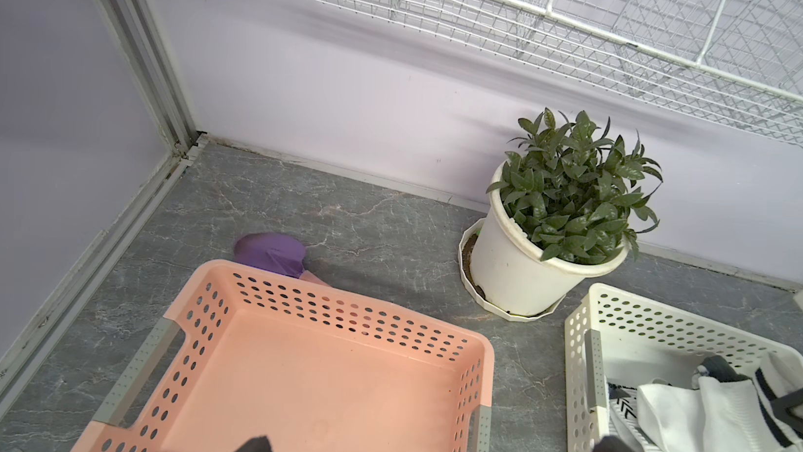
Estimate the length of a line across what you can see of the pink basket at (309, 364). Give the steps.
True size ≈ 30.5 cm
Opposite edges: (101, 406), (489, 430)
Apparent size = √((489 − 101)² + (430 − 406)²) = 389 px
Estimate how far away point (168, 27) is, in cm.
42.0
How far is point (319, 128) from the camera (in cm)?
50.6
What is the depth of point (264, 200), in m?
0.471
